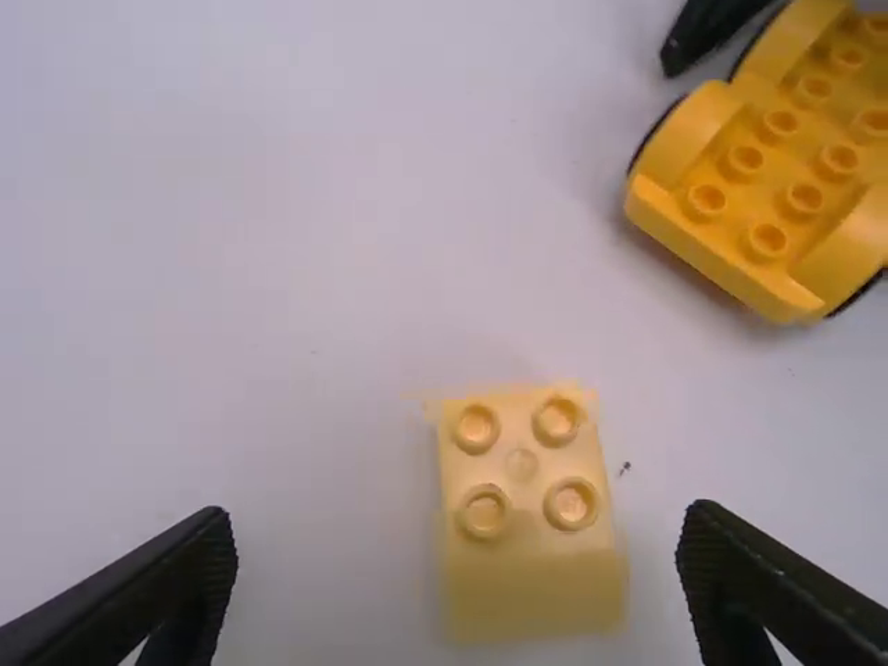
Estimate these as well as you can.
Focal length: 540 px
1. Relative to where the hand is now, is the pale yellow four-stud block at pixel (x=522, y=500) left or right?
Right.
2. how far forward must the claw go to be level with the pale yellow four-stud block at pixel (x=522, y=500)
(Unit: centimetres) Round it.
Roughly 1 centimetre.
